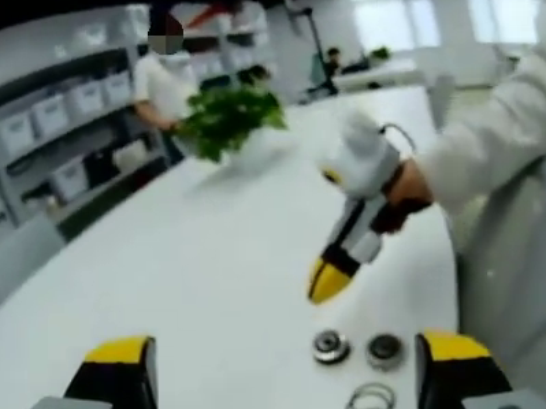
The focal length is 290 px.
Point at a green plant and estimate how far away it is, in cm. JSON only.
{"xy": [227, 114], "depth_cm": 84.3}
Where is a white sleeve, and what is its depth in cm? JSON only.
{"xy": [504, 134], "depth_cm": 24.2}
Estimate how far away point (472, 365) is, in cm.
7.1
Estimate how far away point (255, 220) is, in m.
0.646
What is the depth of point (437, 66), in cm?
402.0
